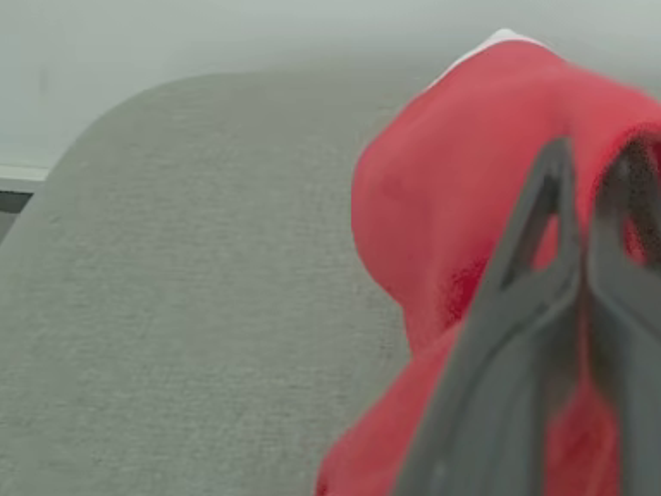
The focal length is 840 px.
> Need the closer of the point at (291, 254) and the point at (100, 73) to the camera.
the point at (291, 254)
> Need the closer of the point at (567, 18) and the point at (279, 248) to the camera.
the point at (279, 248)
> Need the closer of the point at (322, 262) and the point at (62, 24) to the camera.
the point at (322, 262)
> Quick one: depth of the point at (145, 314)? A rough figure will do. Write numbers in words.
four hundred forty-four millimetres
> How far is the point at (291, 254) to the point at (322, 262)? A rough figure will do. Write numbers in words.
eighteen millimetres
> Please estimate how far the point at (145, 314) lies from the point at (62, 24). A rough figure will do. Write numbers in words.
three hundred seventy-six millimetres
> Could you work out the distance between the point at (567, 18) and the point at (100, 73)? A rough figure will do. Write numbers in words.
three hundred ninety-four millimetres
